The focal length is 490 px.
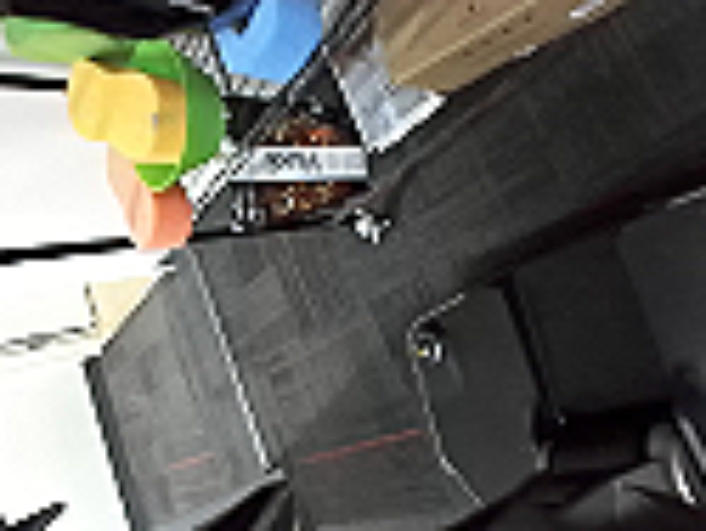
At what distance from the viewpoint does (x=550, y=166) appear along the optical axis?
92.1 centimetres

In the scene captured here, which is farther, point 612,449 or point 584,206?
point 584,206

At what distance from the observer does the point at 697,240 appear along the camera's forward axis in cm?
54.8

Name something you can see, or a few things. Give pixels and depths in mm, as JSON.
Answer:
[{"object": "floor", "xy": [319, 353], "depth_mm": 1517}]

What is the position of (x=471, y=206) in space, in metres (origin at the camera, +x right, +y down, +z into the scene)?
(0.257, -0.128, 1.060)

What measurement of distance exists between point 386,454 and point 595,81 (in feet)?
3.404

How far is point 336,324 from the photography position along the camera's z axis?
1441 mm

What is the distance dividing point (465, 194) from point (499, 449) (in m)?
0.536

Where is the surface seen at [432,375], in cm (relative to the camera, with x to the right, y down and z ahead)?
(14.0, 19.5, 86.6)

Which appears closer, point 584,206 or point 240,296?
point 584,206

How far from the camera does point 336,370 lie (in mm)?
1466

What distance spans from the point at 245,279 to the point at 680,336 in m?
1.438

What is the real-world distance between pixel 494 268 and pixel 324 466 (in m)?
0.911

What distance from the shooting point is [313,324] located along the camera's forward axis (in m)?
1.520

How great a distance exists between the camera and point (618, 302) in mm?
647

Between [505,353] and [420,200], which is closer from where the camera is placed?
[505,353]

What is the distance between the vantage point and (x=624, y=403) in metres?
0.638

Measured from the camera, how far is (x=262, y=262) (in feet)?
5.514
